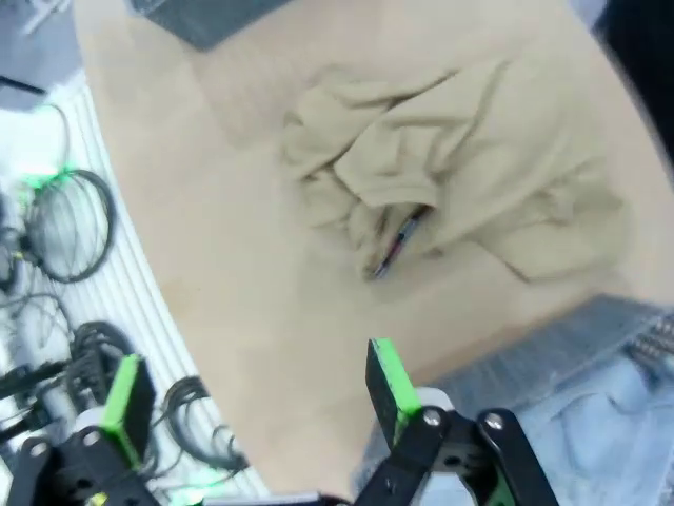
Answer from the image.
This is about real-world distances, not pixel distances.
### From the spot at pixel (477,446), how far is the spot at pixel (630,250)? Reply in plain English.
The spot at pixel (630,250) lies at a distance from the spot at pixel (477,446) of about 308 millimetres.

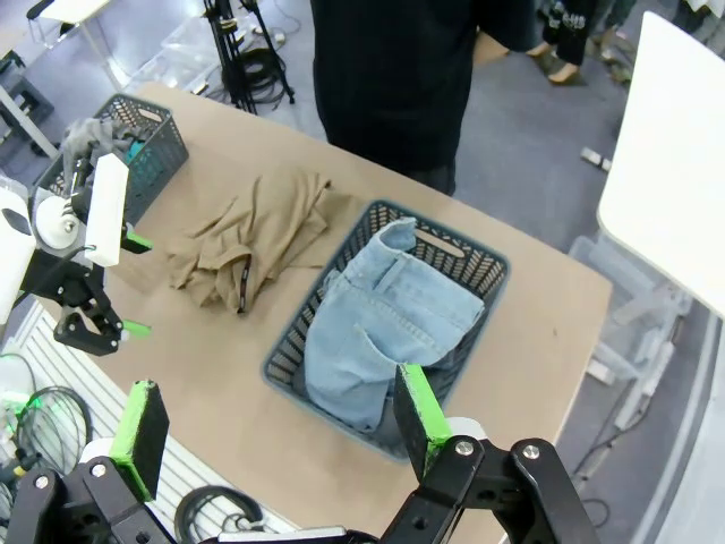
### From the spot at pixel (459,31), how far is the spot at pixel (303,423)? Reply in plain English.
The spot at pixel (303,423) lies at a distance from the spot at pixel (459,31) of about 621 millimetres.

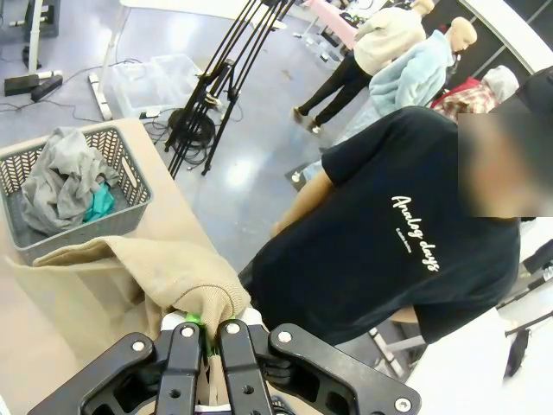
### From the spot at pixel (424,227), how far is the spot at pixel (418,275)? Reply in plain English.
The spot at pixel (418,275) lies at a distance from the spot at pixel (424,227) of about 75 millimetres.

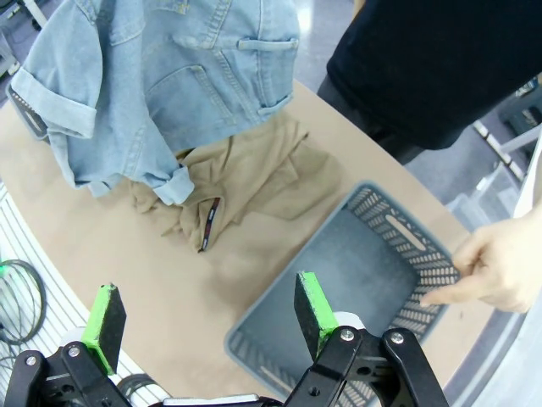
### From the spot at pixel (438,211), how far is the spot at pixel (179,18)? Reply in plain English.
The spot at pixel (179,18) lies at a distance from the spot at pixel (438,211) of about 491 millimetres.

